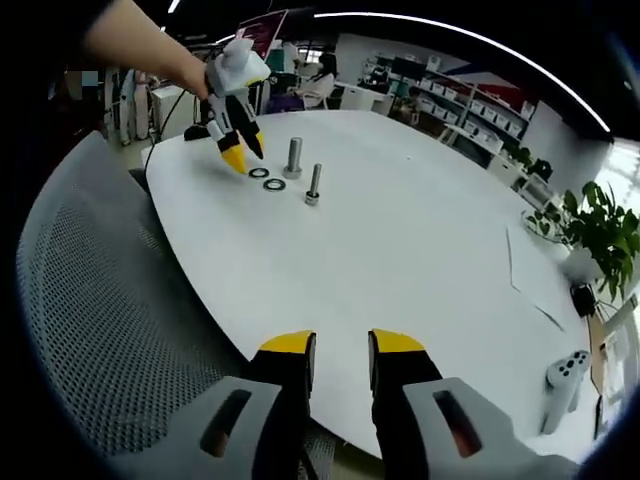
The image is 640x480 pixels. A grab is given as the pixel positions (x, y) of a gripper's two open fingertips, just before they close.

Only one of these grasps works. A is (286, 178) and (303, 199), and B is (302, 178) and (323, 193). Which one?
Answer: B

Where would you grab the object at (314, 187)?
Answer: [[297, 178], [331, 192]]

